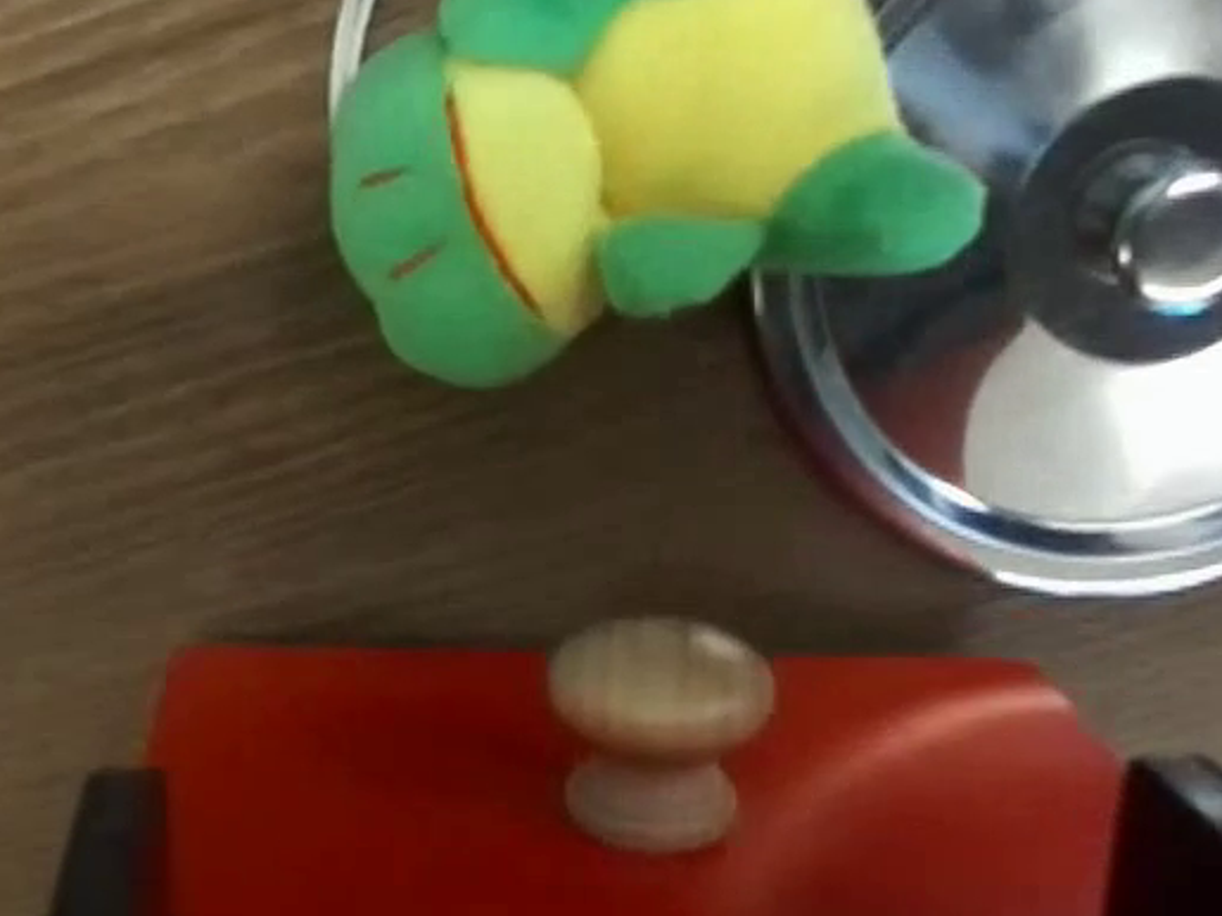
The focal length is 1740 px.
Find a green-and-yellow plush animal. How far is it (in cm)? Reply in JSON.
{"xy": [625, 136], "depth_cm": 18.4}
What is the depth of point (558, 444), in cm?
23.0
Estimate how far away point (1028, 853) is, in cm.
18.7
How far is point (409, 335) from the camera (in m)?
0.20
